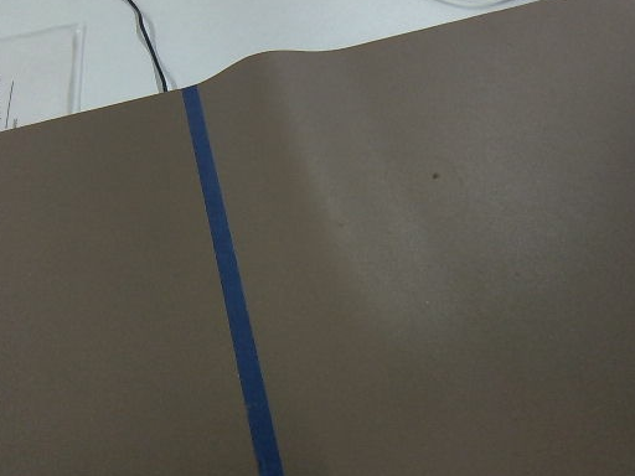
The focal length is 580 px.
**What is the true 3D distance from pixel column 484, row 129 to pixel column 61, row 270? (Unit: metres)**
0.24

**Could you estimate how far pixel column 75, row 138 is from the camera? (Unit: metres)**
0.35

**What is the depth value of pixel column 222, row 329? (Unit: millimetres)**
275

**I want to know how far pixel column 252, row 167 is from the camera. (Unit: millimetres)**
327

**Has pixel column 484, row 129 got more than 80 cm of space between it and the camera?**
No

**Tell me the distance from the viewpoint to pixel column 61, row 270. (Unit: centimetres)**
30

